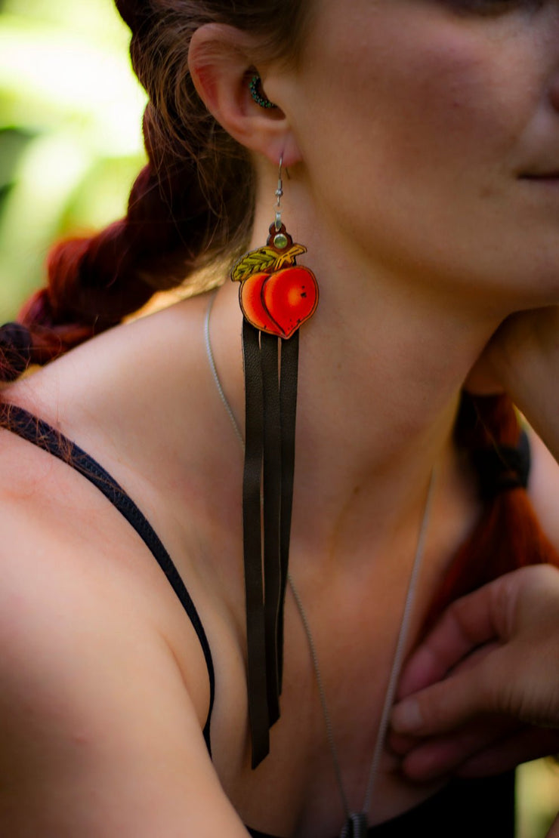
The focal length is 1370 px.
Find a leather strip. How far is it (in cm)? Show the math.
Position in the image: (255, 546)
Opposite edges: (245, 321), (255, 764)
Size in pixels = √((255 - 245)² + (764 - 321)²) = 443 px
True size ≈ 16.3 cm
Distance = focal length × true size / size in pixels = 1370 × 16.3 / 443 = 50.4 cm
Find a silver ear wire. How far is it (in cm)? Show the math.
Position in the image: (279, 195)
Opposite edges: (277, 231), (282, 154)
Size in pixels = √((282 - 277)² + (231 - 154)²) = 77 px
True size ≈ 2.8 cm
Distance = focal length × true size / size in pixels = 1370 × 2.8 / 77 = 49.8 cm
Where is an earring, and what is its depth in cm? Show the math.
Position in the image: (269, 452)
Opposite edges: (252, 767), (282, 159)
Size in pixels = √((282 - 252)² + (767 - 159)²) = 609 px
True size ≈ 22.1 cm
Distance = focal length × true size / size in pixels = 1370 × 22.1 / 609 = 49.7 cm
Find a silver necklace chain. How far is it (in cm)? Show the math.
Position in the image: (308, 633)
Opposite edges: (212, 297), (362, 834)
Size in pixels = √((362 - 212)² + (834 - 297)²) = 558 px
True size ≈ 23.4 cm
Distance = focal length × true size / size in pixels = 1370 × 23.4 / 558 = 57.5 cm
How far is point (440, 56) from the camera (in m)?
0.44
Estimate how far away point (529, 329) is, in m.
0.54
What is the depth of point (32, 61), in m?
0.72
